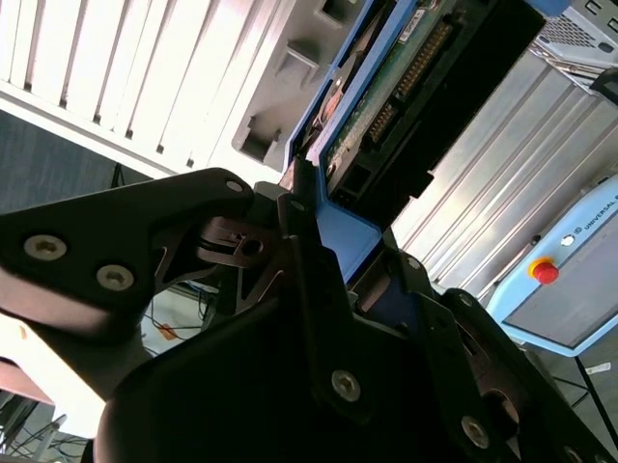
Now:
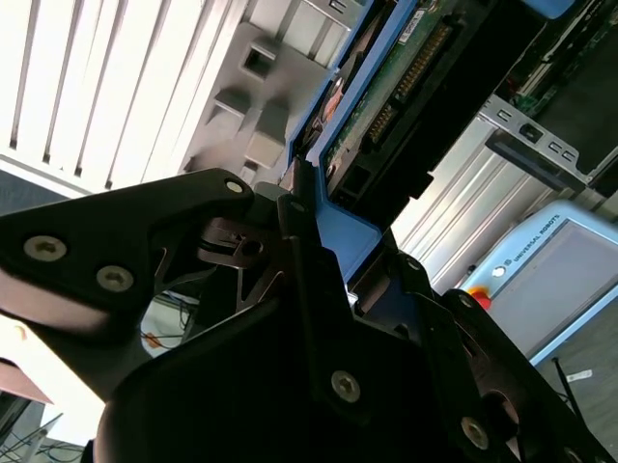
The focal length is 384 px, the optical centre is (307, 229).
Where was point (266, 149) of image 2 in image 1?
hidden
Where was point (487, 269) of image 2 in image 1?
[554, 238]
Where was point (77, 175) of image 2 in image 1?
[128, 137]
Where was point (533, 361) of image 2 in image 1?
[590, 339]
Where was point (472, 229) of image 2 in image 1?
[536, 198]
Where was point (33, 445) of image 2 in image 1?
[45, 439]
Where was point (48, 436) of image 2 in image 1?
[60, 430]
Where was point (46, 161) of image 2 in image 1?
[96, 121]
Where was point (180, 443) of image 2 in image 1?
on the gripper
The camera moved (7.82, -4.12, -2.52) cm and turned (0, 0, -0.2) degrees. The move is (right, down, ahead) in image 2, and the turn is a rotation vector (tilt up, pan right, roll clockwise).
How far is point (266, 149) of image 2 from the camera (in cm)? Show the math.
Match in image 1: hidden, so can't triangulate
Depth ≈ 32.8 cm
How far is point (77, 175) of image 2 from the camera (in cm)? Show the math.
Match in image 1: (128, 137)
Lens distortion: small
With the camera's turn undone = (128, 137) rotated by (0, 0, 0.2) degrees = (128, 136)
Parallax in x = 128 - 77 = 51 px
Pixels from centre = 128 - 307 = -179 px
Depth = (focal length · move right - pixels from centre · move ahead) / parallax = (384 · 7.82 - (-179) · (-2.52)) / 51 = (3002.88 - 451.08) / 51 = 2551.8 / 51 = 50.0 cm
